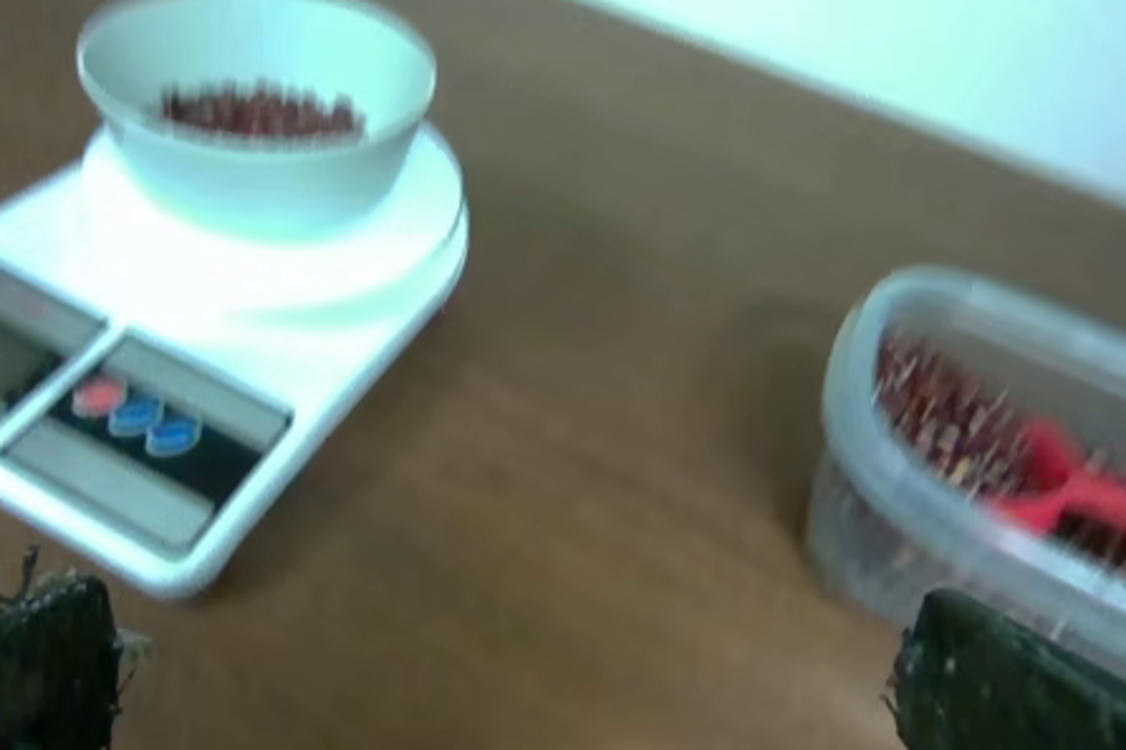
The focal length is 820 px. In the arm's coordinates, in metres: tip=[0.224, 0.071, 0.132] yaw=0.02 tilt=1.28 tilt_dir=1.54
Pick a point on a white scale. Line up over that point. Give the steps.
White scale: at (109, 359)
Spot straight below the gripper: below the picture
Gap right in the picture: about -0.115 m
Gap up in the picture: about 0.141 m
Picture right, in the arm's axes = (cos(yaw), sin(yaw)) = (cos(0.02), sin(0.02)) = (1.000, 0.020)
Picture up, in the arm's axes = (-sin(yaw), cos(yaw)) = (-0.020, 1.000)
Move = gap right * picture right + gap up * picture up = -0.115 * (1.000, 0.020) + 0.141 * (-0.020, 1.000) = (-0.118, 0.139) m
Target = tip + move = (0.224, 0.071) + (-0.118, 0.139) = (0.106, 0.210) m
Length of the move = sqrt((-0.118)^2 + 0.139^2) = 0.182 m
Already lined up (within 0.02 m)? 0.182 >= 0.02, so no
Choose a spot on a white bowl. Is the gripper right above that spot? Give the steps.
White bowl: at (193, 34)
Spot straight below the gripper: below the picture
Gap right in the picture: about -0.123 m
Gap up in the picture: about 0.267 m
Picture right, in the arm's axes = (cos(yaw), sin(yaw)) = (cos(0.02), sin(0.02)) = (1.000, 0.020)
Picture up, in the arm's axes = (-sin(yaw), cos(yaw)) = (-0.020, 1.000)
Move = gap right * picture right + gap up * picture up = -0.123 * (1.000, 0.020) + 0.267 * (-0.020, 1.000) = (-0.128, 0.265) m
Target = tip + move = (0.224, 0.071) + (-0.128, 0.265) = (0.096, 0.336) m
Length of the move = sqrt((-0.128)^2 + 0.265^2) = 0.294 m
Lined up (within 0.02 m)? 0.294 >= 0.02, so no
